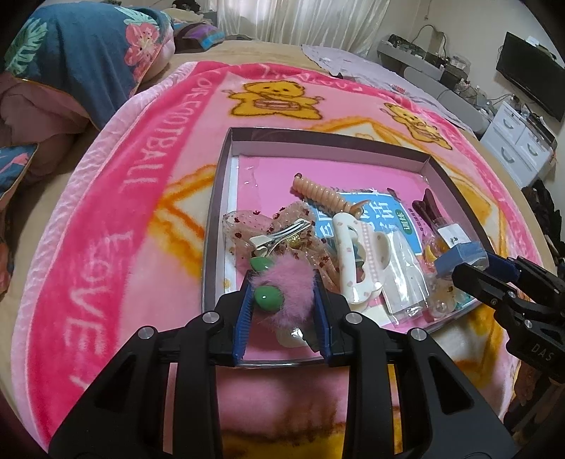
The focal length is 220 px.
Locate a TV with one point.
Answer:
[530, 85]

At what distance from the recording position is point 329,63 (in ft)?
2.40

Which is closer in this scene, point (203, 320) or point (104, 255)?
point (203, 320)

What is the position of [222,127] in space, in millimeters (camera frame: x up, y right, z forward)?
(144, -87, 289)

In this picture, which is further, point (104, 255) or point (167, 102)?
point (167, 102)

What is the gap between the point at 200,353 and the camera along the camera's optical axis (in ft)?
0.19

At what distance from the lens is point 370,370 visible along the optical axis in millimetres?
51

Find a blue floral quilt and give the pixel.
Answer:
[81,53]

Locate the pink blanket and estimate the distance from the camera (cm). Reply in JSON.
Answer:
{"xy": [141, 212], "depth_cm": 18.6}

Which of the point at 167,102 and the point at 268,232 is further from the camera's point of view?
the point at 167,102

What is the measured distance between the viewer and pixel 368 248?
14.9 centimetres

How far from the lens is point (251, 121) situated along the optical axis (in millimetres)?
308

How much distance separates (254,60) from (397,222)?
0.79 metres

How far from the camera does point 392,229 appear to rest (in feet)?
0.68

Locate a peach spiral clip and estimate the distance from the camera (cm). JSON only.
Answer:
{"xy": [321, 194], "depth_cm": 20.5}

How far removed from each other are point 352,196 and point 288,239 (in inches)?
4.60

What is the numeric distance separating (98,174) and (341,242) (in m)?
0.30

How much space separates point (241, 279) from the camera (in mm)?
158

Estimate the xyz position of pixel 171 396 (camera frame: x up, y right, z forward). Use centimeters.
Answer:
(-11.5, -7.4, 9.7)

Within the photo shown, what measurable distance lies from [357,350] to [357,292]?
0.07 m

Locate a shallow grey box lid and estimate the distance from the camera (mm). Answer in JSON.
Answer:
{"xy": [221, 184], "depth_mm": 182}

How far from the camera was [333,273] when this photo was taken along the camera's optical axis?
0.488ft
